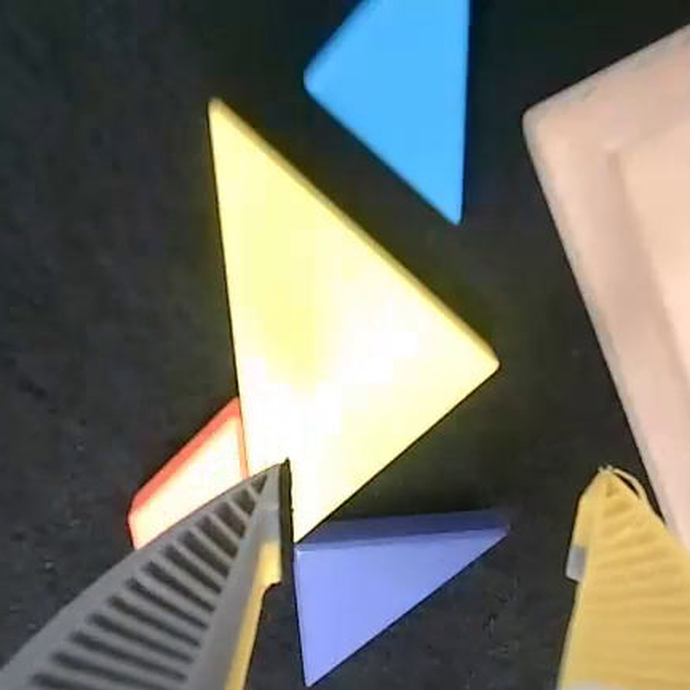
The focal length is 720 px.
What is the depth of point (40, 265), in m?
0.125
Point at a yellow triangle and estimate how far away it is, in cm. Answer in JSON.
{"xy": [328, 353], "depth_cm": 13.2}
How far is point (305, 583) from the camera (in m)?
0.156
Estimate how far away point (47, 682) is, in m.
0.080
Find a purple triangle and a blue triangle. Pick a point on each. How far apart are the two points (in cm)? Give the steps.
Purple triangle: at (374, 577), depth ≈ 15.6 cm
Blue triangle: at (398, 82), depth ≈ 10.8 cm
Offset across the image ≈ 8.7 cm
Depth offset = 15.6 − 10.8 = 4.8 cm
Straight-line distance = √(offset across the image² + depth offset²) = √(8.7² + 4.8²) = 9.9 cm
